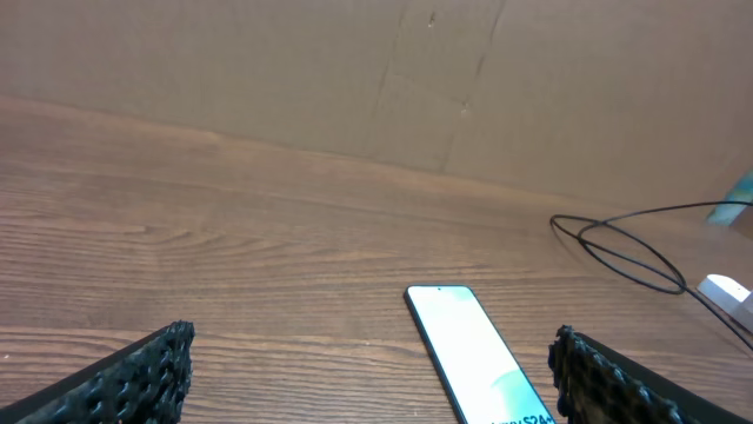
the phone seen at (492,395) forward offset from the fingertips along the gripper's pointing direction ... 12.8 cm
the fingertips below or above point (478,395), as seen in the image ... above
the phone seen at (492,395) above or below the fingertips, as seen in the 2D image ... below
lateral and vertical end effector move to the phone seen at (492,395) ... right 8.8 cm, down 17.9 cm
